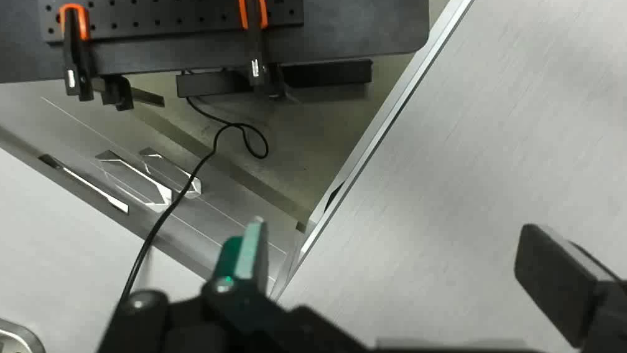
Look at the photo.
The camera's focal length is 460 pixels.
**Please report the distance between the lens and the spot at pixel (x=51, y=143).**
81.1 cm

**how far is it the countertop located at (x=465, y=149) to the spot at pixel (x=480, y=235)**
11.1 cm

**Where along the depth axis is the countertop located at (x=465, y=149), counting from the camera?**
56.8 cm

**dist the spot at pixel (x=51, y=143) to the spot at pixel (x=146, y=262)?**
35.5 cm

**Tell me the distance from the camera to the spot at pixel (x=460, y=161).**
57.0 cm

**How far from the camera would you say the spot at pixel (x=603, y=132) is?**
55.3 cm

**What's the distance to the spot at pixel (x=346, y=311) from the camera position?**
60.3 cm

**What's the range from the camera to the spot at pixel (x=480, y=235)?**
57.8 cm

